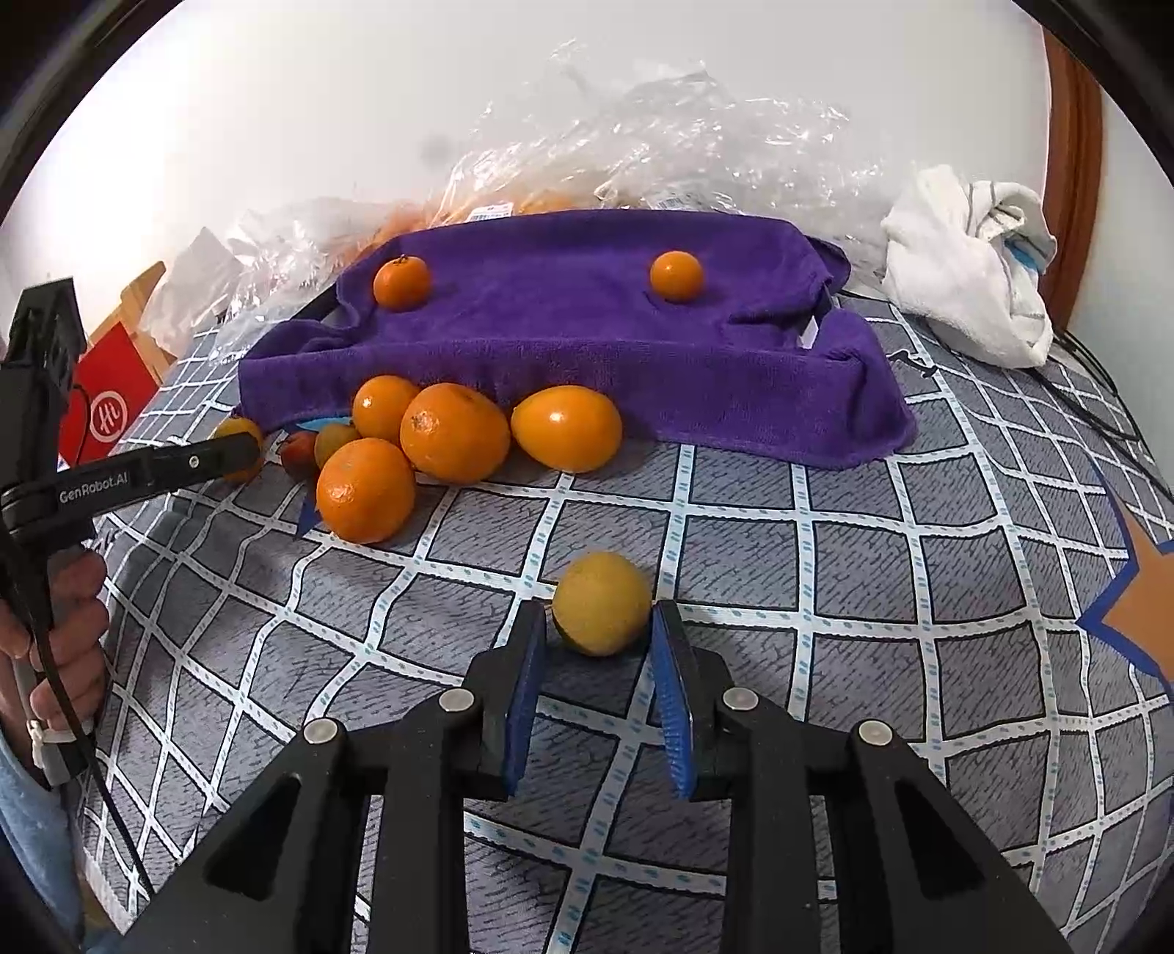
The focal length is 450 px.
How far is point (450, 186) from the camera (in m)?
0.375
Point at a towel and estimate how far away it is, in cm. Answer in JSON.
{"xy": [536, 303], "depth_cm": 25.8}
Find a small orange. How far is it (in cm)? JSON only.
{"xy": [454, 432], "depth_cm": 15.0}
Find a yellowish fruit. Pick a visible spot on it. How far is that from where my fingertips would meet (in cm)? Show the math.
Where the fingertips would meet: pixel (599, 624), depth ≈ 12.9 cm
Yellowish fruit: pixel (601, 607), depth ≈ 11.1 cm
Ahead = object depth − fingertip depth = 11.1 − 12.9 = -1.8 cm
Right of the fingertips ≈ 0.0 cm
Down from the fingertips ≈ -0.9 cm
Total distance = √(ahead² + right² + down²) = √((-1.8)² + 0.0² + (-0.9)²) = 2.0 cm
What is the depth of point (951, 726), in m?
0.085
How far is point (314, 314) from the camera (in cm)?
26.0
